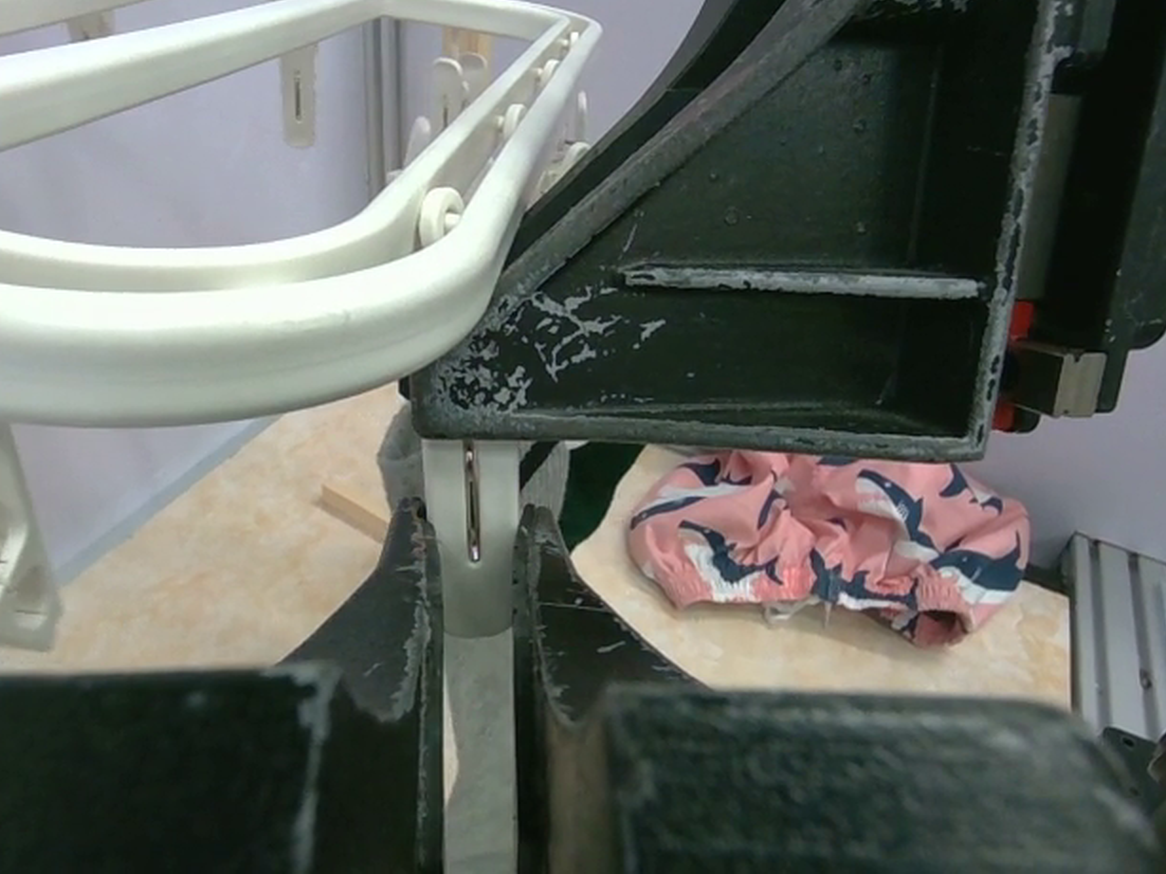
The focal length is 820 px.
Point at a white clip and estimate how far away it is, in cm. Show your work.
Location: (469, 467)
Edge pixels: (437, 538), (514, 538)
Size in the image = 514 − 437 = 77 px
True size ≈ 1.2 cm
Distance from the camera = focal length × true size ÷ size in the image = 820 × 1.2 ÷ 77 = 12.8 cm
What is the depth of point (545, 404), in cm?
11.7
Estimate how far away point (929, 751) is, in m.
0.032
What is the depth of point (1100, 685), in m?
0.603
